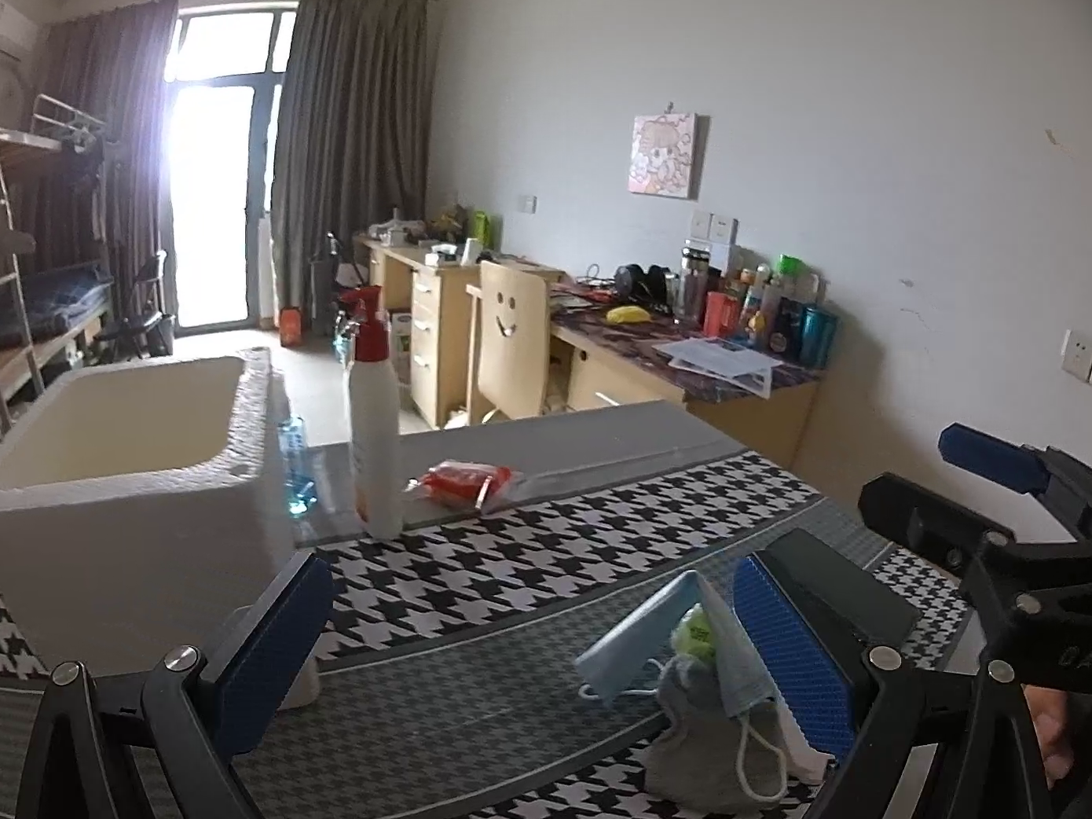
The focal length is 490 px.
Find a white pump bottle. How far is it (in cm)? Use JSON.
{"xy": [375, 424], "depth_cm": 33.4}
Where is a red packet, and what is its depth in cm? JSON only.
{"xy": [465, 479], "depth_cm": 42.8}
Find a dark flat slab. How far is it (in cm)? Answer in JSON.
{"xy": [841, 588], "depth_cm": 33.6}
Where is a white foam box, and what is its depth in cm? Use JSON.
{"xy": [127, 495], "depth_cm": 13.5}
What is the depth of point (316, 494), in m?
0.409
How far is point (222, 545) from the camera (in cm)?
16.2
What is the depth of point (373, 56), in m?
2.772
